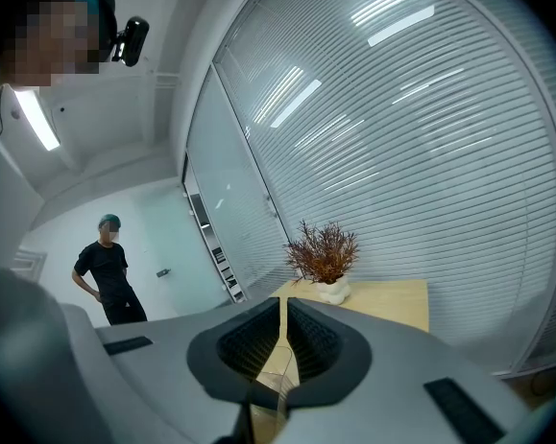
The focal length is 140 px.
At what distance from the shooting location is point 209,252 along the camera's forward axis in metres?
2.33

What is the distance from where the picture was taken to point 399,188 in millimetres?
337

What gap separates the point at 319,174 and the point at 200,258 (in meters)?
2.37

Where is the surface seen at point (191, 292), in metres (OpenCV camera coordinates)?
(-1.389, 1.124, 1.973)

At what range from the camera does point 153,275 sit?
171.3 cm

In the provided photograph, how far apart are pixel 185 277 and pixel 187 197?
4.500ft

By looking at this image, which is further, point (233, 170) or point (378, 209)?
point (233, 170)

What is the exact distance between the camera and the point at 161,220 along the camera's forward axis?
1994 millimetres

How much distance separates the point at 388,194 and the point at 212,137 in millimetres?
1202

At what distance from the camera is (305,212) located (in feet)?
2.02

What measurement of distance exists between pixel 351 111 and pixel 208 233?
2583 millimetres

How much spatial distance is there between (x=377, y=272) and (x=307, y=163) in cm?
49.3

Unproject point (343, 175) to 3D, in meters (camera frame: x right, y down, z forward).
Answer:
(0.220, -0.158, 0.454)

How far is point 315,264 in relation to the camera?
1.291 ft

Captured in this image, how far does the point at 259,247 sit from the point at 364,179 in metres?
0.76

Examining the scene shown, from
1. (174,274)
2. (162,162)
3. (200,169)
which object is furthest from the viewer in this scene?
(162,162)

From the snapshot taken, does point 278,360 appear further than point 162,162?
No

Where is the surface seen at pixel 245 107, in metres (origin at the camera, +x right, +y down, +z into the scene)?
(-0.180, -0.622, 0.666)

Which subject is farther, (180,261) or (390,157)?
(180,261)

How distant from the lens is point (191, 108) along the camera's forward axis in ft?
3.70

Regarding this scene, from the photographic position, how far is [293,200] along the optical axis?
64.6cm

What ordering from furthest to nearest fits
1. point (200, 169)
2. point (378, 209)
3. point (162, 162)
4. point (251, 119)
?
point (162, 162) > point (200, 169) > point (251, 119) > point (378, 209)

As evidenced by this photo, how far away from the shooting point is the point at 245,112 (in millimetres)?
678
